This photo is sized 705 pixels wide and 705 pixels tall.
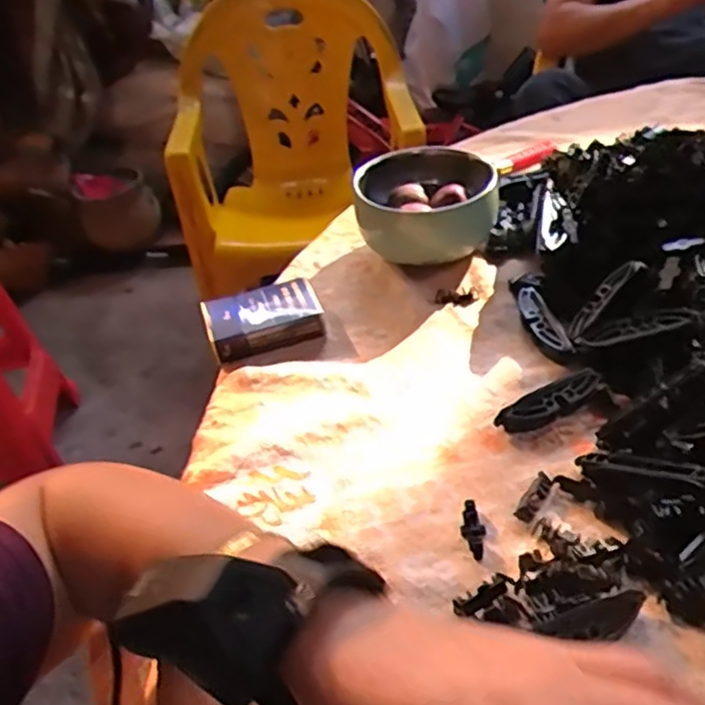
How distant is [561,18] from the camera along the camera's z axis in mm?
1223

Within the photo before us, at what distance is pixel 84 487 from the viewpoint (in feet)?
1.10

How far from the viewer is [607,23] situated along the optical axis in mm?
1217

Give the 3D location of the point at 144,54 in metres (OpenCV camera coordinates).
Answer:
(-0.644, -0.922, 2.027)

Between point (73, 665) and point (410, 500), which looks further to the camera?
point (73, 665)

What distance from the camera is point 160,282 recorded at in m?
1.99

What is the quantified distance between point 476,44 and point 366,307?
162.0 cm

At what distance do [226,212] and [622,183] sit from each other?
124.7 cm

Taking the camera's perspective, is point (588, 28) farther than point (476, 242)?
Yes

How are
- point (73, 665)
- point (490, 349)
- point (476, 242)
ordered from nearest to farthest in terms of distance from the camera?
point (490, 349)
point (476, 242)
point (73, 665)

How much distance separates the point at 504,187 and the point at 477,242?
0.08 metres

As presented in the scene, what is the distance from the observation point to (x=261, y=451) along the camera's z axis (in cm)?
42.6

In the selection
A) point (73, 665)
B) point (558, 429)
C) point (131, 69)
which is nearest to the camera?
point (558, 429)

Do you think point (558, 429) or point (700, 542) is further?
point (558, 429)

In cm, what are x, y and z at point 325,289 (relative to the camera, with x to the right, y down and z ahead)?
(-2.4, -5.5, 56.4)

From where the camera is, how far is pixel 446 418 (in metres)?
0.44

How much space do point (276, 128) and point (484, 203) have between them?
4.109 feet

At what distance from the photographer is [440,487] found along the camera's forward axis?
39.9cm

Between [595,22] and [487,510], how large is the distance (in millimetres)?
1157

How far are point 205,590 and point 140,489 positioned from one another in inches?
5.81

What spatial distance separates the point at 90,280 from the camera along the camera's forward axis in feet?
7.05

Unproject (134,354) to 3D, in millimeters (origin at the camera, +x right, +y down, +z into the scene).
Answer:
(-580, 7, 1741)

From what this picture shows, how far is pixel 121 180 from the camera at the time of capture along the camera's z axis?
84.18 inches
